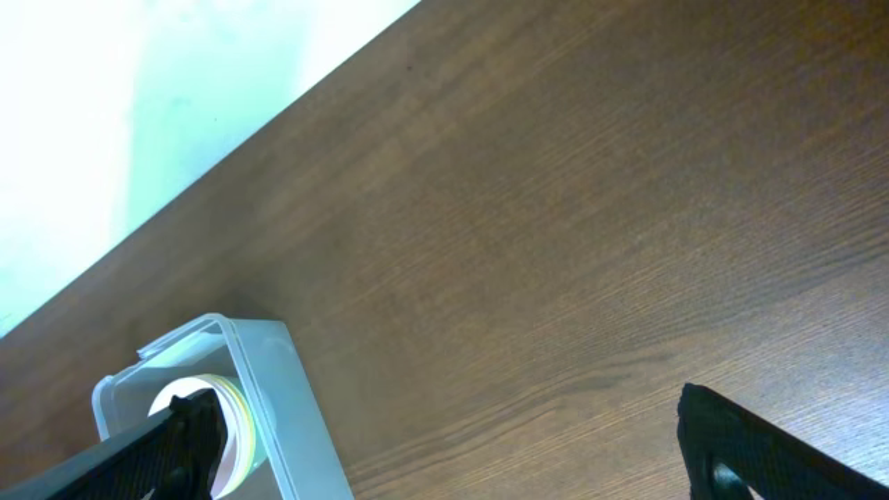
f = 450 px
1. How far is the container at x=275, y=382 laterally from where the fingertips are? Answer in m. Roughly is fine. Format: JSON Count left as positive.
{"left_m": 0.16}
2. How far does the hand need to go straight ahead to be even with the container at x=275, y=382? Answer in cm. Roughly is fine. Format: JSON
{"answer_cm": 26}
